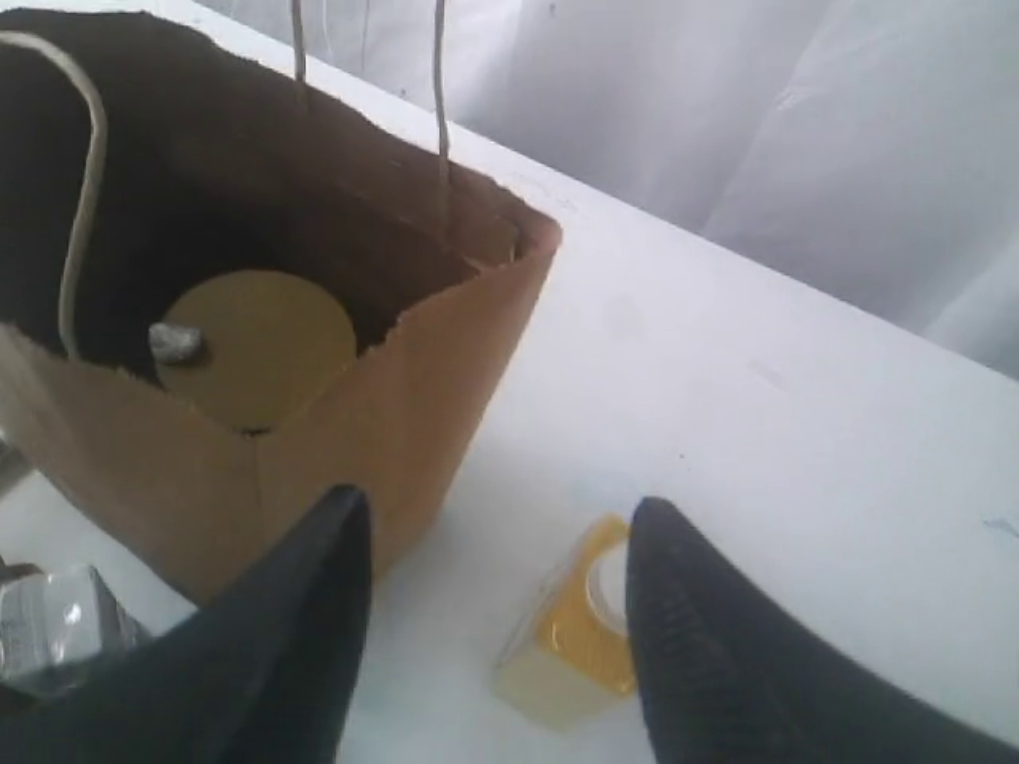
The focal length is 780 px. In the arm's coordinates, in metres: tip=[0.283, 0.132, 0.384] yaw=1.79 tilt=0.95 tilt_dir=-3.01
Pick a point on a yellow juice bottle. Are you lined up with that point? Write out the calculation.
Yellow juice bottle: at (566, 639)
Where the gripper would land, going straight down: below the picture
Error right in the picture ≈ 0.067 m
Error up in the picture ≈ 0.052 m
Picture right, in the arm's axes = (cos(yaw), sin(yaw)) = (cos(1.79), sin(1.79)) = (-0.217, 0.976)
Picture up, in the arm's axes = (-sin(yaw), cos(yaw)) = (-0.976, -0.217)
Move = error right × picture right + error up × picture up = 0.067 × (-0.217, 0.976) + 0.052 × (-0.976, -0.217) = (-0.065, 0.054) m
New position = tip + move = (0.283, 0.132) + (-0.065, 0.054) = (0.218, 0.186) m
Length of the move = √((-0.065)² + 0.054²) = 0.085 m
Lined up (within 0.02 m)? 0.085 ≥ 0.02, so no
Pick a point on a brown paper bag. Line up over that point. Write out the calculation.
Brown paper bag: at (400, 400)
Where the gripper would land, going straight down: below the picture
Error right in the picture ≈ -0.018 m
Error up in the picture ≈ 0.106 m
Picture right, in the arm's axes = (cos(yaw), sin(yaw)) = (cos(1.79), sin(1.79)) = (-0.217, 0.976)
Picture up, in the arm's axes = (-sin(yaw), cos(yaw)) = (-0.976, -0.217)
Move = error right × picture right + error up × picture up = -0.018 × (-0.217, 0.976) + 0.106 × (-0.976, -0.217) = (-0.100, -0.041) m
New position = tip + move = (0.283, 0.132) + (-0.100, -0.041) = (0.183, 0.091) m
Length of the move = √((-0.100)² + (-0.041)²) = 0.108 m
Already lined up (within 0.02 m)? 0.108 ≥ 0.02, so no
